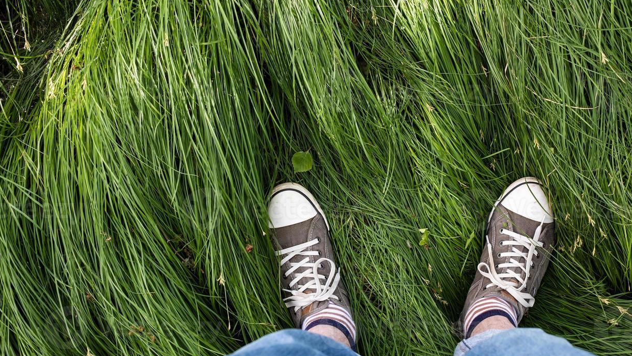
Along the viewing direction, how far away is the gray sneaker located at (x=308, y=261)?
74.6 centimetres

how long is the white rubber toe cap located at (x=528, y=200)
8.2 centimetres

